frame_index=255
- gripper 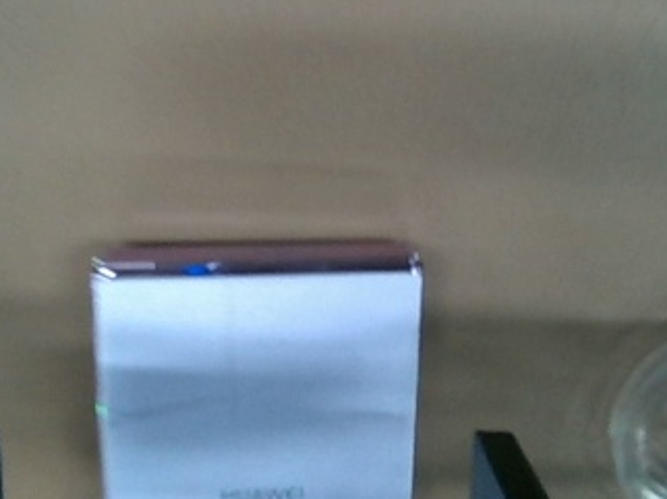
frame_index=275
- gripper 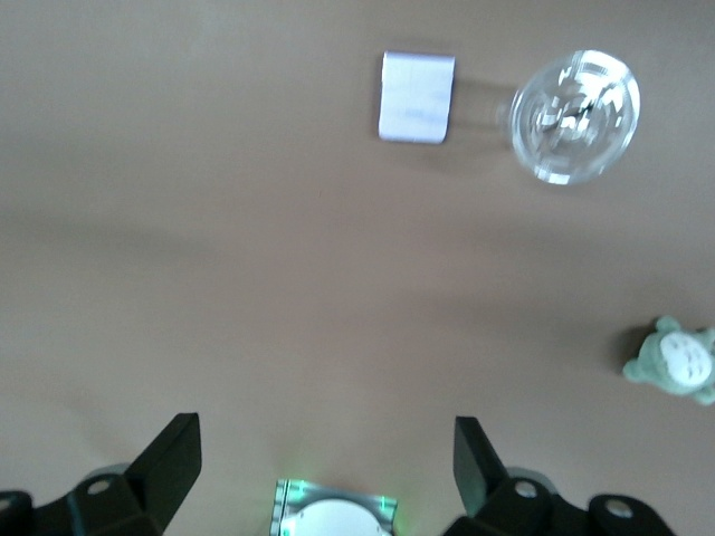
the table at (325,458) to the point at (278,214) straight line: 38.8 cm
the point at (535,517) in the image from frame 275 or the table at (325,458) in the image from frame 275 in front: the point at (535,517) in the image from frame 275
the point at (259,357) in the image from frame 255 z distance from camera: 19.4 cm
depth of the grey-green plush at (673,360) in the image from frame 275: 50.8 cm
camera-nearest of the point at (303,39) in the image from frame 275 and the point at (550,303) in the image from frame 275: the point at (303,39) in the image from frame 275
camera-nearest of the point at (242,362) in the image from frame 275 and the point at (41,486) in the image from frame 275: the point at (242,362) in the image from frame 275
